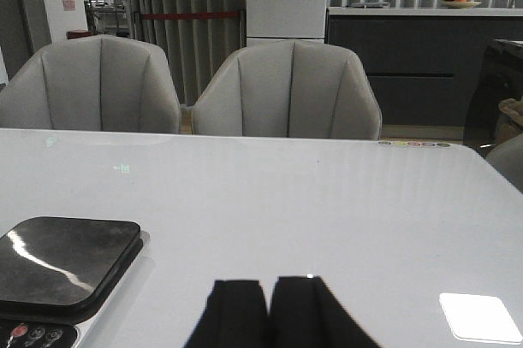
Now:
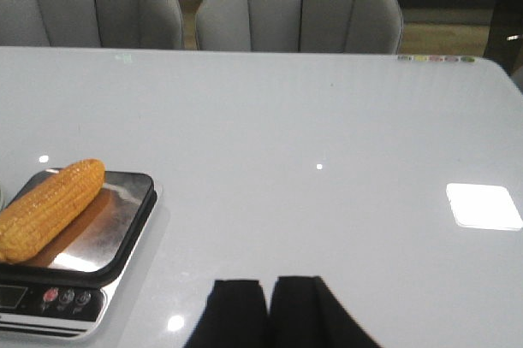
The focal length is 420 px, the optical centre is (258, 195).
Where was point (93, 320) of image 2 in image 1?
out of view
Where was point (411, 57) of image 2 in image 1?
[390, 143]
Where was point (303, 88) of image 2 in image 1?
[291, 163]
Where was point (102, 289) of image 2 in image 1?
[75, 326]
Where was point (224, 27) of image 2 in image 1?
[218, 120]
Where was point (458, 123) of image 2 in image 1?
[439, 192]
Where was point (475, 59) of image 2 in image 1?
[450, 144]
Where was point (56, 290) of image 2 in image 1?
[25, 326]
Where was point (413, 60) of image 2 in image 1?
[393, 145]
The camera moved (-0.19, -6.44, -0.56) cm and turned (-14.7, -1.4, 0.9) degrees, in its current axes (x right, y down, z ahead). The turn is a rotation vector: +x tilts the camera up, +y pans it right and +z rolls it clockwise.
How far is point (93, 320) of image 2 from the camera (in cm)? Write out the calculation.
Match in image 1: out of view, so can't triangulate
Depth ≈ 34.2 cm
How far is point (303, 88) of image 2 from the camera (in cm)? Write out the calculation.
Match in image 1: (291, 163)
Lens distortion: small
With the camera's turn undone = (291, 163) rotated by (14.7, 1.4, -0.9) degrees = (302, 49)
Shift in y = 49 - 88 = -39 px
Pixels from centre = 49 - 195 = -146 px
Depth = (focal length * move down - pixels from centre * move ahead) / shift = (420 * (-6.44) - (-146) * (-0.56)) / (-39) = (-2704.8 - 81.76) / (-39) = -2786.56 / (-39) = 71.5 cm
